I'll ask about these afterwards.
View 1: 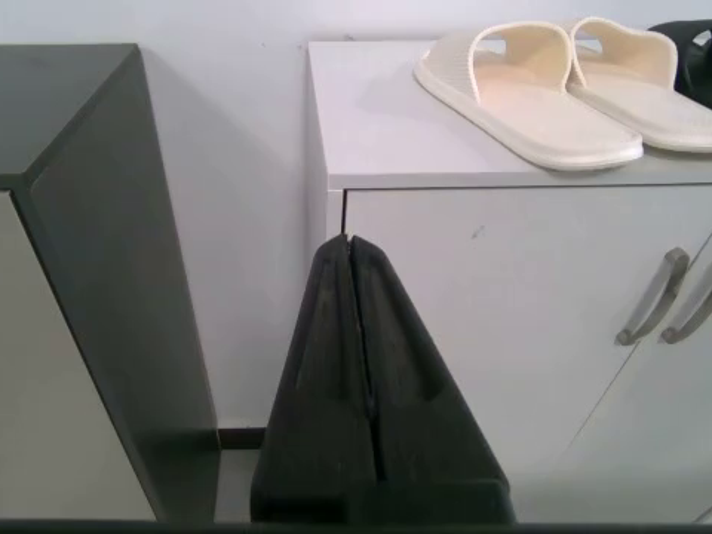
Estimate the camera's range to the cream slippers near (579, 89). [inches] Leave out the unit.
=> 13.4
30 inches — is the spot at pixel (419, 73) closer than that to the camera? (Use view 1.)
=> Yes.
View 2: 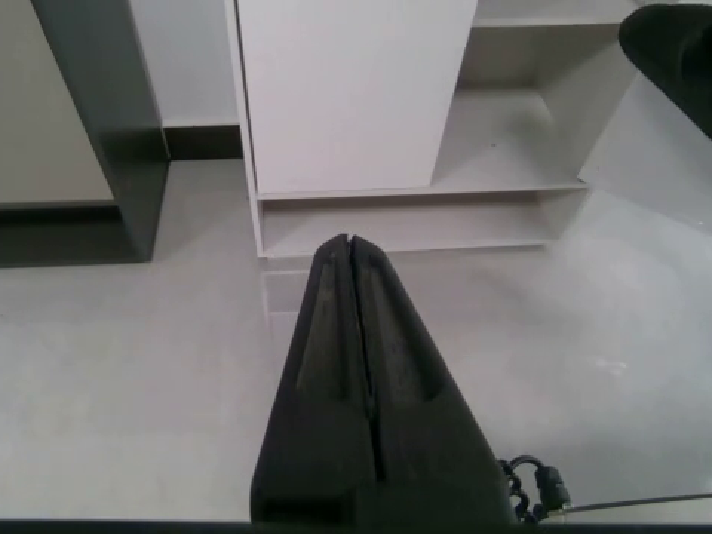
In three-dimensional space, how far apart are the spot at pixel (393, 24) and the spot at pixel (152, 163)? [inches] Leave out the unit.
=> 18.5
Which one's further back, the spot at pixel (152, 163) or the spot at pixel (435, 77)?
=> spot at pixel (152, 163)
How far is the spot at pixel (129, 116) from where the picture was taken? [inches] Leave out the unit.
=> 26.1
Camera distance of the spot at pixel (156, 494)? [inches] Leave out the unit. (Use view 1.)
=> 19.3
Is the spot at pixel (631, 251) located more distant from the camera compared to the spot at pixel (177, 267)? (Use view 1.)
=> No.
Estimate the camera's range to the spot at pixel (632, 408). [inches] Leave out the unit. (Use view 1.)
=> 18.2
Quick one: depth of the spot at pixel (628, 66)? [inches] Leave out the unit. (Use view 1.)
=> 14.5
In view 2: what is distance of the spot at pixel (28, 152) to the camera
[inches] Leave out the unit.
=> 21.4
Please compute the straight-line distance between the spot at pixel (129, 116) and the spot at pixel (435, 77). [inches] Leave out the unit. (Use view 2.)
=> 16.8
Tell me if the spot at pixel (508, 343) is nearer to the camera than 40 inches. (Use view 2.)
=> Yes.
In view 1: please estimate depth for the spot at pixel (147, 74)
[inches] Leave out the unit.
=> 18.5
